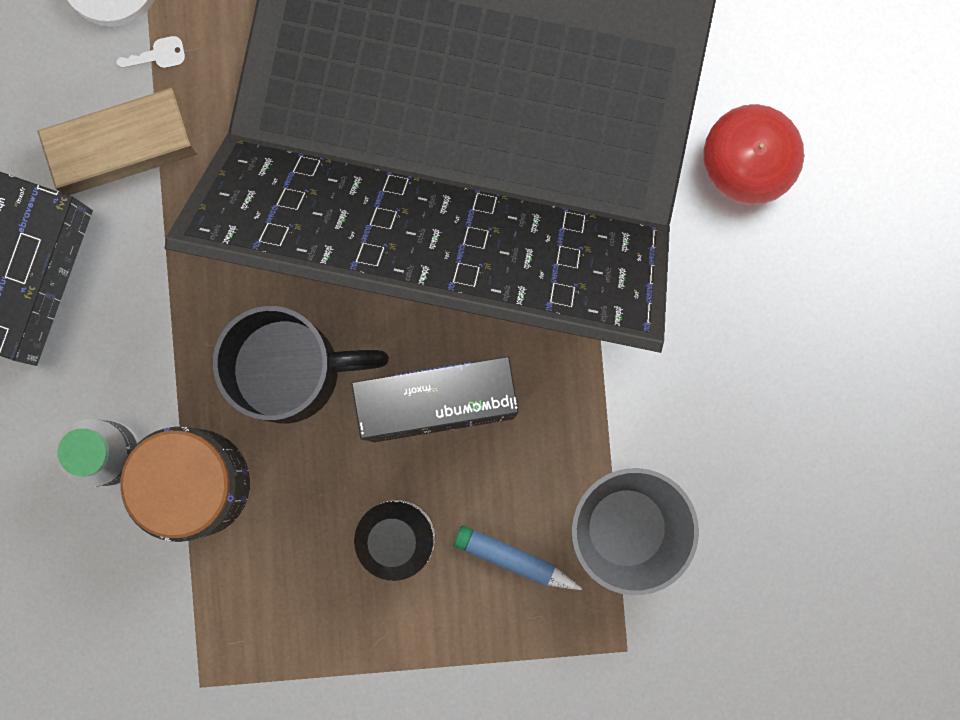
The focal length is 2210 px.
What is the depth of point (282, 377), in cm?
148.4
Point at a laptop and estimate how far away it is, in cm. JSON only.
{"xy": [462, 155], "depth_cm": 148.2}
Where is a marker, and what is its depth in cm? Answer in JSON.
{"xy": [512, 559], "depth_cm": 146.7}
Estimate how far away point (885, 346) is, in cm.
149.0
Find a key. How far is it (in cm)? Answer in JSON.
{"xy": [158, 54], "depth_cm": 149.5}
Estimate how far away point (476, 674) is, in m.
1.48
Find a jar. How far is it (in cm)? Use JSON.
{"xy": [184, 483], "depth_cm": 136.8}
